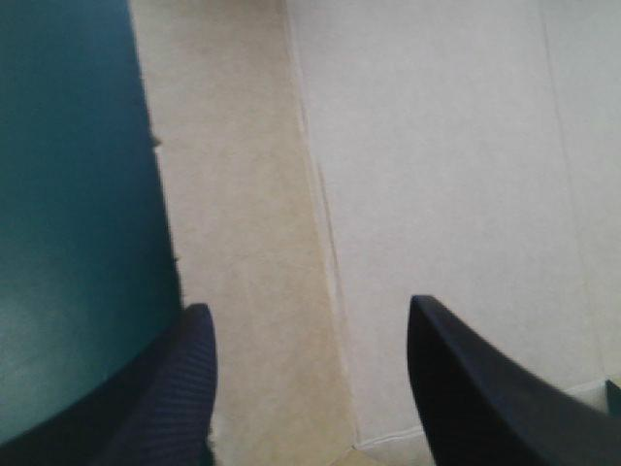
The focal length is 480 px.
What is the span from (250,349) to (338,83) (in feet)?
0.54

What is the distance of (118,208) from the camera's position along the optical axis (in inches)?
10.57

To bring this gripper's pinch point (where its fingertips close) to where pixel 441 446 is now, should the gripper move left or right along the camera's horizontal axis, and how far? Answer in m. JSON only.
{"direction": "right", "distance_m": 0.026}

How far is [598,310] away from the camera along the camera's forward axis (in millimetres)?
327

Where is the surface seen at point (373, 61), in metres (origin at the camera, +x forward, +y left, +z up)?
(0.302, -0.041, 0.093)

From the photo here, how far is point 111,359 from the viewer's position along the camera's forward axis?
0.27m

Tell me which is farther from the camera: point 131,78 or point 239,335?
point 131,78

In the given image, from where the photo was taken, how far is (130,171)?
0.887 ft

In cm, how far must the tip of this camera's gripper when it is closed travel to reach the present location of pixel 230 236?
12.5

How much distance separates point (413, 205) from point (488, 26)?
13.0cm

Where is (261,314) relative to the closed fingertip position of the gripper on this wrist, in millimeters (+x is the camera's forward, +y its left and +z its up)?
(123, 25, -22)

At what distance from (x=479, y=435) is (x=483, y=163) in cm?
26.2

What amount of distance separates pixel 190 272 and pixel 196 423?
0.12 m

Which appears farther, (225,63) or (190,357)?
(225,63)

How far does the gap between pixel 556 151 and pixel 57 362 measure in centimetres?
33.1

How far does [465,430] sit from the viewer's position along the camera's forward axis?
0.08 metres

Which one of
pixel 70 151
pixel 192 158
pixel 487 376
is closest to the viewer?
pixel 487 376

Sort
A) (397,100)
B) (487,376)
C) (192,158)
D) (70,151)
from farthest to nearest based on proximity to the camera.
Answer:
(397,100) → (70,151) → (192,158) → (487,376)

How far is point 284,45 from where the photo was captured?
0.29m

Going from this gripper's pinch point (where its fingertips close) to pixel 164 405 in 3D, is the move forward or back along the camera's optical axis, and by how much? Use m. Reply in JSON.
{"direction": "back", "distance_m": 0.038}

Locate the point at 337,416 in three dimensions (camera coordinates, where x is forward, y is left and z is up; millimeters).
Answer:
(278, -17, -120)

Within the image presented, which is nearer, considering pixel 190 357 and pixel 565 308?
pixel 190 357

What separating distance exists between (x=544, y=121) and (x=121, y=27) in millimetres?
272

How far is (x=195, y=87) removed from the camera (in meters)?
0.24

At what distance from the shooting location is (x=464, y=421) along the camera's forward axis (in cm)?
8.4

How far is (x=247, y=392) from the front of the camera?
228 millimetres

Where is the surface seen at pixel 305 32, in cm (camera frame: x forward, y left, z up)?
(29.4, 0.1, 10.8)
